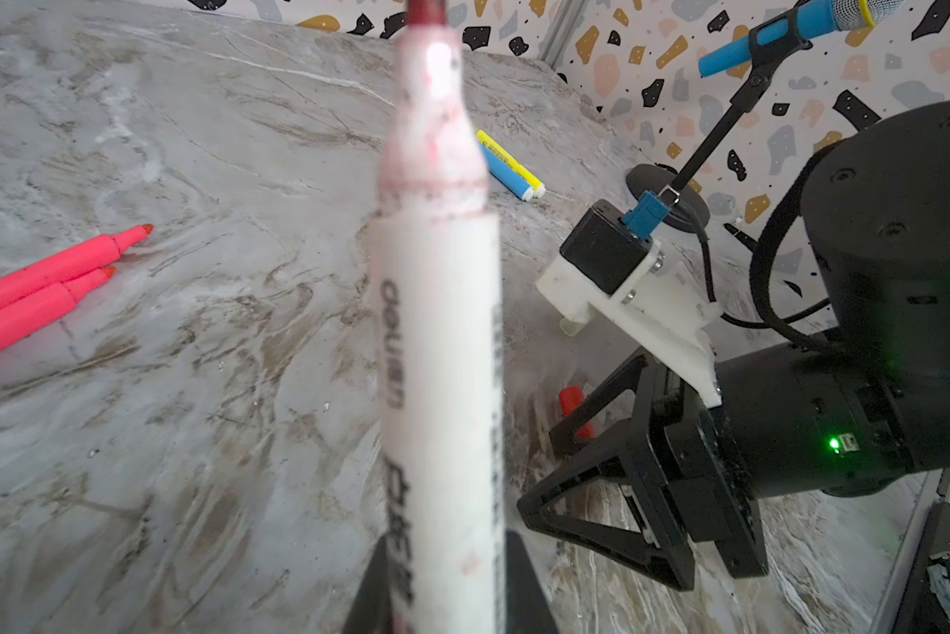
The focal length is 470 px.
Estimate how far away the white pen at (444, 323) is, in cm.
4.9
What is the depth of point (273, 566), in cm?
20.4
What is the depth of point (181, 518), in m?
0.202
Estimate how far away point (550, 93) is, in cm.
72.0
